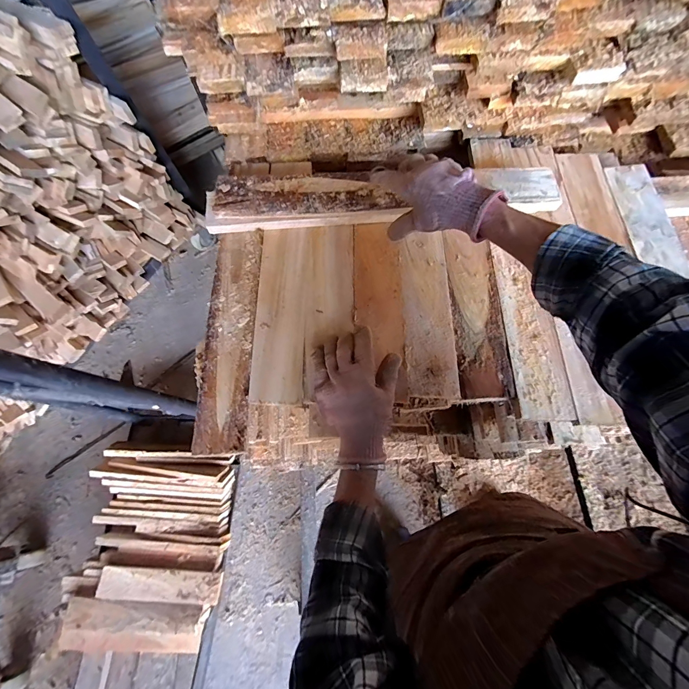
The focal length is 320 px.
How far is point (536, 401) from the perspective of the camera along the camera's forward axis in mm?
435

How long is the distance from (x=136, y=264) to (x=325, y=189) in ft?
3.19

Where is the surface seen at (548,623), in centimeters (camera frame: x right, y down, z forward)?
(12.5, 17.0, 19.8)

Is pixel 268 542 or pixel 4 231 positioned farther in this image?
pixel 268 542

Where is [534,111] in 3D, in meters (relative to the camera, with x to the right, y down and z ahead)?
(0.335, -0.411, 0.572)

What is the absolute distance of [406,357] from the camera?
0.46 metres

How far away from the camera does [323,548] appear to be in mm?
342

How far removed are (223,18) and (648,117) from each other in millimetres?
698

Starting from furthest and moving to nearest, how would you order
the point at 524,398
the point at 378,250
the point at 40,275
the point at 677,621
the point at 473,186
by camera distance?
1. the point at 40,275
2. the point at 378,250
3. the point at 524,398
4. the point at 473,186
5. the point at 677,621

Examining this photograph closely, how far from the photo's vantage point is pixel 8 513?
1136 millimetres

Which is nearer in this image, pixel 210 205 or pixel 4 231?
pixel 210 205

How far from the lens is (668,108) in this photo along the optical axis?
559 millimetres

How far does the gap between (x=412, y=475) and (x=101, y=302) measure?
121.7cm

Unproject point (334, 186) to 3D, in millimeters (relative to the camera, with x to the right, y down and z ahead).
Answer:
(-16, -250, 514)

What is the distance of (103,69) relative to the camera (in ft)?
2.75

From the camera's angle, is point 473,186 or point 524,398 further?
point 524,398

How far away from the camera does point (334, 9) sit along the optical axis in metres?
0.43

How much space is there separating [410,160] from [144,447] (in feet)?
3.49

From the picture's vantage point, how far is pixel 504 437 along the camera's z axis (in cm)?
50.2

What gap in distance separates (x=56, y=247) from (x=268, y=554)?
1.14 metres

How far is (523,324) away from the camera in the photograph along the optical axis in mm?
473

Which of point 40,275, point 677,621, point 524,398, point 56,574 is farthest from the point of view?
point 56,574

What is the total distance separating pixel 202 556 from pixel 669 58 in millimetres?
1414
